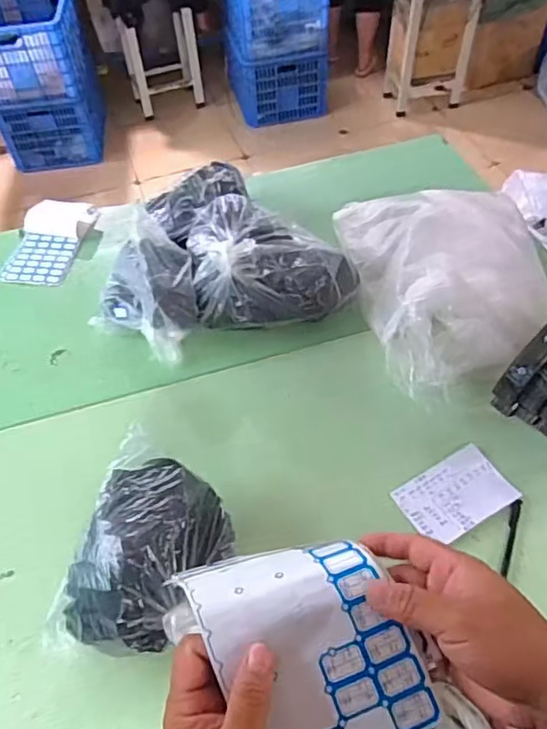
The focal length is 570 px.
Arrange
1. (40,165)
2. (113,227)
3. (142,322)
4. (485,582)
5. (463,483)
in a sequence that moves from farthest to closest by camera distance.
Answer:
(40,165) > (113,227) > (142,322) > (463,483) > (485,582)

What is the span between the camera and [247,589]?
1.191ft

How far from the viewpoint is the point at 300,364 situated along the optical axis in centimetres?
100.7

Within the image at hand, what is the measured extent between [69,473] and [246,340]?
0.377 metres

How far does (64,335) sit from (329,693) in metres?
0.850

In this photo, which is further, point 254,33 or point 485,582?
point 254,33

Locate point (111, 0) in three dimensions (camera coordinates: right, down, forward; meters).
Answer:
(-0.644, -1.445, 2.311)

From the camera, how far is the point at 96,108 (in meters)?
2.542

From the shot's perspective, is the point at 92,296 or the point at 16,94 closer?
the point at 92,296

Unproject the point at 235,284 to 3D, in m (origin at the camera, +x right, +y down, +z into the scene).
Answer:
(-0.062, -0.129, 0.927)

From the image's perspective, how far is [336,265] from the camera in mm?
979

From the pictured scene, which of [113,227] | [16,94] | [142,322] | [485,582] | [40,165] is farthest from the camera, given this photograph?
[40,165]

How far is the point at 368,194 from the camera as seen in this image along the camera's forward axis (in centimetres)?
133.9

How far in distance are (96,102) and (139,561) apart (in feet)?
8.022

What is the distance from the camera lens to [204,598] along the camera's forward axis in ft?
1.172

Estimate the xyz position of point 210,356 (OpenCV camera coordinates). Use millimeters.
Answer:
(-112, -13, 1008)

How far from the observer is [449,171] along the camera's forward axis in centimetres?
130.6

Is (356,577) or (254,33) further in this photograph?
(254,33)

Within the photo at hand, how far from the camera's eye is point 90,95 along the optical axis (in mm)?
2484

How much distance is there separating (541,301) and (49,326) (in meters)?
0.888

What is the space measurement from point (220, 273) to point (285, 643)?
66.6 cm

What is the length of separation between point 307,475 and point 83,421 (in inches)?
14.32

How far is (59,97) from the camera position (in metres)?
2.329
